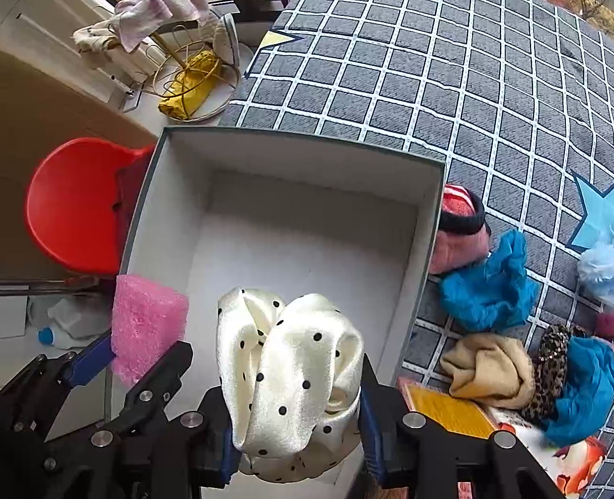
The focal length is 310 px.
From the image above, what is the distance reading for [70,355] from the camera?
5.39 inches

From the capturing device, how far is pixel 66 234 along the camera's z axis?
0.494m

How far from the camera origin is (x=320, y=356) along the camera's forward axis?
0.271ft

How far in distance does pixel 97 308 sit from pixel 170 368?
1.039 m

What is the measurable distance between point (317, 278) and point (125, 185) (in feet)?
1.933

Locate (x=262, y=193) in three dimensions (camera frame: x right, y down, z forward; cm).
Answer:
(-4.2, -5.4, 28.9)

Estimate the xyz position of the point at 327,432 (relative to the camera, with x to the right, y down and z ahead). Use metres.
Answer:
(0.007, 0.056, 0.083)

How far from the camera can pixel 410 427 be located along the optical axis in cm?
6.8

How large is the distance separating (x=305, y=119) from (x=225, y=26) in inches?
28.98

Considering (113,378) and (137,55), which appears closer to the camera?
(113,378)

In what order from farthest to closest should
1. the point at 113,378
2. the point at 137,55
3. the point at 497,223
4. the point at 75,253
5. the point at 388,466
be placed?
the point at 137,55, the point at 75,253, the point at 497,223, the point at 113,378, the point at 388,466

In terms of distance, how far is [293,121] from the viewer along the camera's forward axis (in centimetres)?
29.7

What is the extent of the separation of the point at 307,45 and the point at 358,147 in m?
0.219

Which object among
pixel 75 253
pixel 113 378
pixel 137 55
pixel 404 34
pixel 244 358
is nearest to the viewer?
pixel 244 358

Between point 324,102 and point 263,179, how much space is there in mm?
104

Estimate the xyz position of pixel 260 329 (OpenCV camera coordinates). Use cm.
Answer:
(-1.4, 2.5, 9.2)

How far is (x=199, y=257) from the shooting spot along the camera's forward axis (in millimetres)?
296

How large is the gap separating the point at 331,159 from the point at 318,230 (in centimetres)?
7.9

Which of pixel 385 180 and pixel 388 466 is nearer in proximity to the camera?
pixel 388 466

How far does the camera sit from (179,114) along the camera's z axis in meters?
0.966

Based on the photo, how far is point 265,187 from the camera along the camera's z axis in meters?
0.289

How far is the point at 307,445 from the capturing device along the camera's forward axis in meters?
0.082

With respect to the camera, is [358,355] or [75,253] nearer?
[358,355]
